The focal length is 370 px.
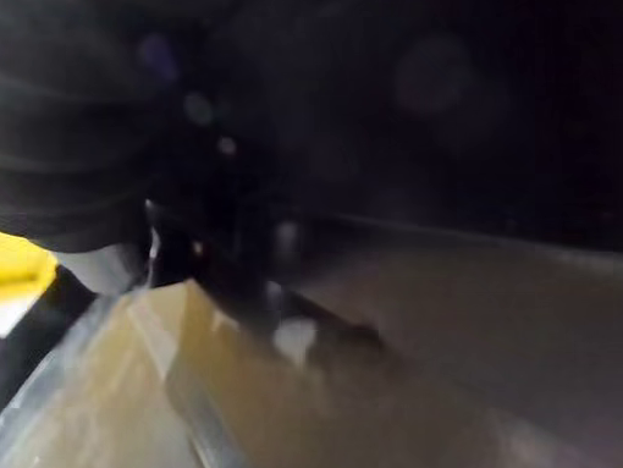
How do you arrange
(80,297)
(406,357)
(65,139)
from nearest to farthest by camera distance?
(65,139) < (406,357) < (80,297)

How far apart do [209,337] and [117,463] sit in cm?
4.7

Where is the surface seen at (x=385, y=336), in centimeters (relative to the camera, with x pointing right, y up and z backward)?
(1.7, -2.4, -8.6)

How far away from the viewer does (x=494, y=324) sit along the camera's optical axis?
0.076m

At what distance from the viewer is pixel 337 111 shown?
7.0 cm

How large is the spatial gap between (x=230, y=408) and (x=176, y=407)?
0.062 ft

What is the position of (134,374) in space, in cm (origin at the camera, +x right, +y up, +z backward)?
(-5.7, -4.5, -11.4)

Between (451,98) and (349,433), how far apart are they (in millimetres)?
68

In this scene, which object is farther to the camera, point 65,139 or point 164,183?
point 164,183

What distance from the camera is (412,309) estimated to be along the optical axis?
0.284ft

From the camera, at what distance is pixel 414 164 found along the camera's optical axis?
0.225 ft

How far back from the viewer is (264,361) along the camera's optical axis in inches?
3.78

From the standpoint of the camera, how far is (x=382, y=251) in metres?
0.098

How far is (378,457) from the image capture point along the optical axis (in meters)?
0.071

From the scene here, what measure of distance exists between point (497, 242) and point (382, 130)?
0.122 ft

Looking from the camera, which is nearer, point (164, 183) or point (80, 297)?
point (164, 183)

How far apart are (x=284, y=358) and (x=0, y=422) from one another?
11.5 centimetres

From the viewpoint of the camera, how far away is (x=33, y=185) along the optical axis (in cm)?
6.7

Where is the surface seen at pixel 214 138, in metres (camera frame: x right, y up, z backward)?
(-0.024, 0.024, -0.091)

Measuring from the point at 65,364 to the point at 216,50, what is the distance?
13.0 centimetres

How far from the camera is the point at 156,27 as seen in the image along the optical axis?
47mm

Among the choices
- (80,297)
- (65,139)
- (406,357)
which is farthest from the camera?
(80,297)
